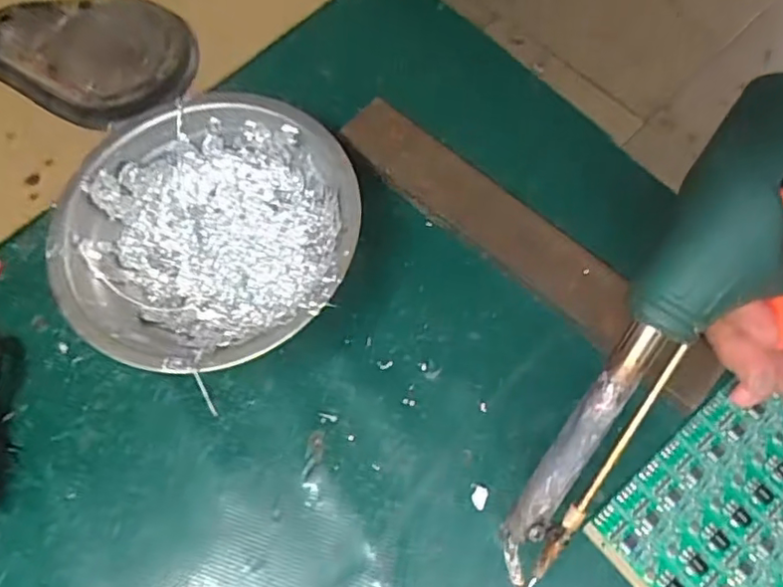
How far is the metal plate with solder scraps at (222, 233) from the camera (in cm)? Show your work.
Endpoints: (46, 239), (360, 237)
Actual size ≈ 14.0 cm
Size in pixels = √((360 - 46)² + (239 - 237)²) = 314 px
Focal length ≈ 600 px
Distance = focal length × actual size / size in pixels = 600 × 14.0 / 314 = 26.8 cm
